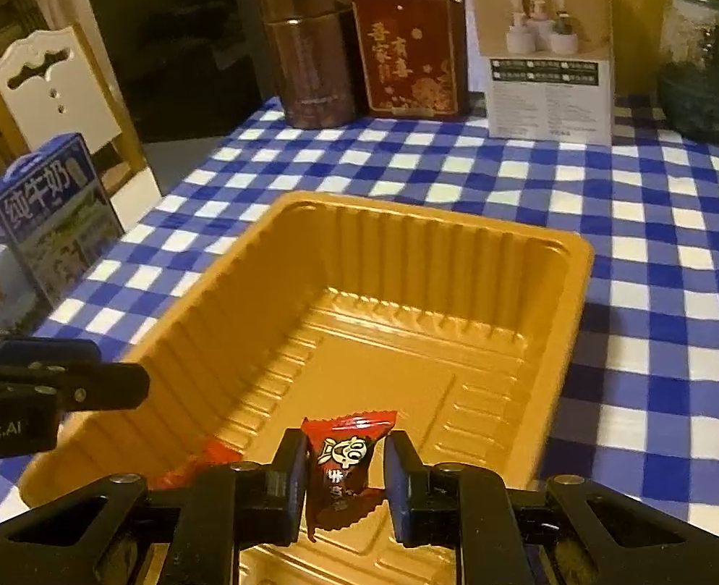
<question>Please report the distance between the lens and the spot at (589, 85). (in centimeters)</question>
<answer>It's roughly 46.7 centimeters from the lens.</answer>
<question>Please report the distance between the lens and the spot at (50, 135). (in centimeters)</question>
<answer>It's roughly 120.7 centimeters from the lens.</answer>
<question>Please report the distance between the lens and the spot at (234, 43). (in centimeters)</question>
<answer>It's roughly 79.3 centimeters from the lens.</answer>
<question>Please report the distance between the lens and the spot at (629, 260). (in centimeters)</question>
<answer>It's roughly 36.5 centimeters from the lens.</answer>
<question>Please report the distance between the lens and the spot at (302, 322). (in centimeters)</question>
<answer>It's roughly 37.3 centimeters from the lens.</answer>
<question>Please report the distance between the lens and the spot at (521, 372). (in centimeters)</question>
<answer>It's roughly 30.0 centimeters from the lens.</answer>
